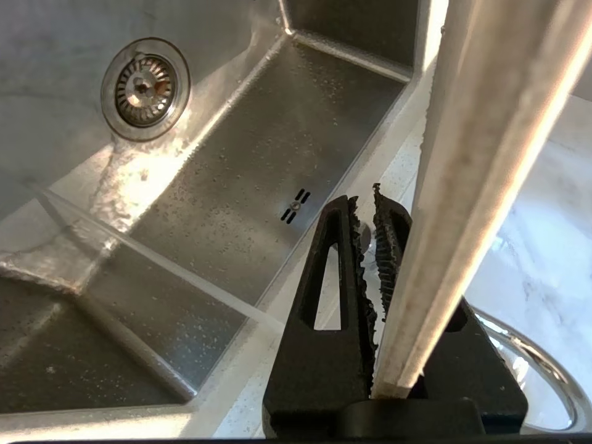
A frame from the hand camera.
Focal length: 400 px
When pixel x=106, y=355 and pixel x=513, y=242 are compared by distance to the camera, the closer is pixel x=106, y=355.
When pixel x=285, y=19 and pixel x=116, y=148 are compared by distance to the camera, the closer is pixel x=116, y=148.
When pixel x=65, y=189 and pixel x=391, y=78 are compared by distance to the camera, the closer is pixel x=65, y=189.
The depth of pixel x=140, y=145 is 19 in.
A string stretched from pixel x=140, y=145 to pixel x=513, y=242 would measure 20 in.
